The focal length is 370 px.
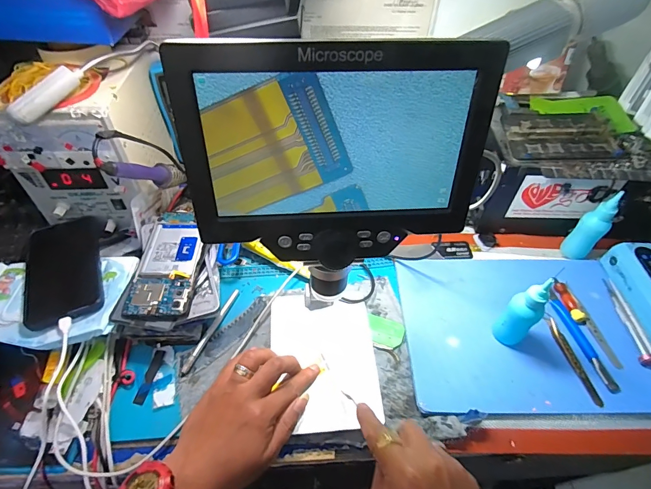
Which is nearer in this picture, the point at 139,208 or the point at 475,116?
the point at 475,116

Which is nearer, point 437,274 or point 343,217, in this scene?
point 343,217

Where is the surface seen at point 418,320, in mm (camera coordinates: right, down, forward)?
(117, 97, 470)

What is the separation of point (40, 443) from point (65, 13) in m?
0.52

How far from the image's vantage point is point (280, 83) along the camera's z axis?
0.20m

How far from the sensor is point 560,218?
540 millimetres

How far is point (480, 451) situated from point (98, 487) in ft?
1.31

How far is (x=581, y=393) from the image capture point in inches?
16.48

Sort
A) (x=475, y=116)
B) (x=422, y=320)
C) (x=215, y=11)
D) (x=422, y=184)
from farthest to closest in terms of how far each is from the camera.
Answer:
(x=422, y=320) → (x=215, y=11) → (x=422, y=184) → (x=475, y=116)

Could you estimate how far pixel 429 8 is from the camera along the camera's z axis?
21.20 inches

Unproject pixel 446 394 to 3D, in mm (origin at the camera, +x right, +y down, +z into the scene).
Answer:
(132, 165, 407)

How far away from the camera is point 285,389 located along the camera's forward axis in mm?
382

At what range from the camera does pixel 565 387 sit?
42.3 cm

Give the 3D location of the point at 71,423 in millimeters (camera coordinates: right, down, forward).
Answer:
(-268, 189, 392)

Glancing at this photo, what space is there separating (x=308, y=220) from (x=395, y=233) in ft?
0.21

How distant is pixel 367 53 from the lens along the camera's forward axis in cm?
19.4

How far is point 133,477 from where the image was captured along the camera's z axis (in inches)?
12.94

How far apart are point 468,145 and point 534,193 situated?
343mm

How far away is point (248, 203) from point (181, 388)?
0.28 m

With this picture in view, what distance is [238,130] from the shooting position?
21.4 cm

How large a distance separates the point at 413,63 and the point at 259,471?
0.37m

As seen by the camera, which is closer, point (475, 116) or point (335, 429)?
point (475, 116)

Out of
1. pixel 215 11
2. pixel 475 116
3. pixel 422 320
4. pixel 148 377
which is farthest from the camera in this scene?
pixel 422 320
